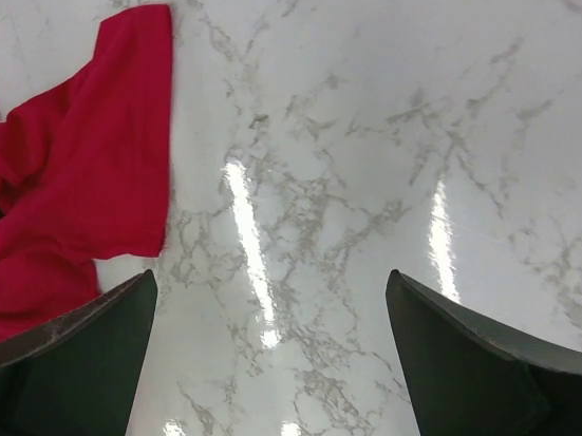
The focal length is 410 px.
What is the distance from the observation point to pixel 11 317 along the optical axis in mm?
306

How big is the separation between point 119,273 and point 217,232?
0.087 metres

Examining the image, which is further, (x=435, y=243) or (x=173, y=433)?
(x=173, y=433)

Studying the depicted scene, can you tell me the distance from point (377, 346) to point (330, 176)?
114mm

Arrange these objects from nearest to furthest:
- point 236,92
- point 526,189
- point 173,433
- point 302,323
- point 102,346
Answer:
point 102,346 → point 526,189 → point 236,92 → point 302,323 → point 173,433

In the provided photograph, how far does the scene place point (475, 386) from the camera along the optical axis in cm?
8.5

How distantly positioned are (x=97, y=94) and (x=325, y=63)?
5.71 inches

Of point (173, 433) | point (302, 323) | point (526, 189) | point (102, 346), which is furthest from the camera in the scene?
point (173, 433)

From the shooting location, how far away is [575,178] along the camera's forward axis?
0.733ft

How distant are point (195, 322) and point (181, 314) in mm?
13

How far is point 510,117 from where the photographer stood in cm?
22.4

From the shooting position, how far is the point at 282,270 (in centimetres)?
27.0

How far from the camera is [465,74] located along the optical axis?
0.225 metres

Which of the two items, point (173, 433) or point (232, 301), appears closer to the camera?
point (232, 301)

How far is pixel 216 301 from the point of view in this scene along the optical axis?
28.6 centimetres

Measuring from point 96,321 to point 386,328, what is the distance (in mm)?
202

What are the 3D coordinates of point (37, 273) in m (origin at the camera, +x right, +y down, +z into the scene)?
(-0.188, 0.041, 0.295)

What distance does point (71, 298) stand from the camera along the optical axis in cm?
30.3

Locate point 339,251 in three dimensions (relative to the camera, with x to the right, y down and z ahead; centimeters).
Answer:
(3.0, 2.1, 26.0)

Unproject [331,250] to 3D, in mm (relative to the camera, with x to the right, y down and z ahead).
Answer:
(25, 21, 261)

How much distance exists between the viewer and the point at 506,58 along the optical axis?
0.219 meters

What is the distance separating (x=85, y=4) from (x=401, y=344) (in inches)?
11.04

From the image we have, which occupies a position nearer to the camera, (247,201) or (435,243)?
(435,243)
